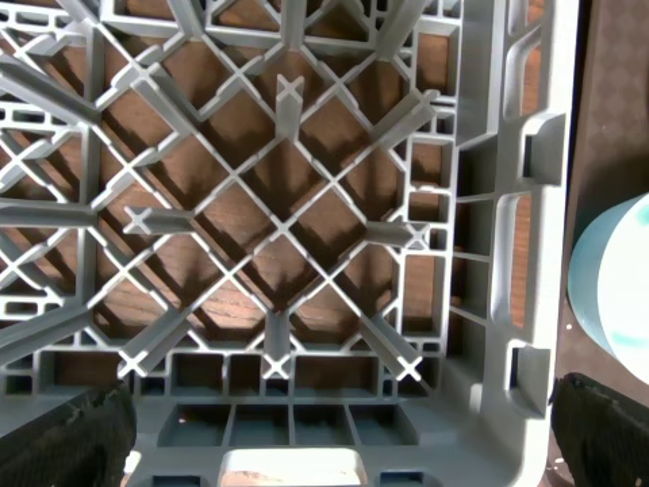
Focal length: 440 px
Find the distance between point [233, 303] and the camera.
25.8 centimeters
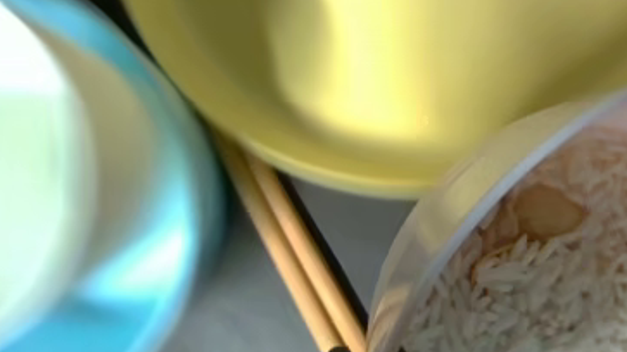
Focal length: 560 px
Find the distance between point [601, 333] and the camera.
11.2 centimeters
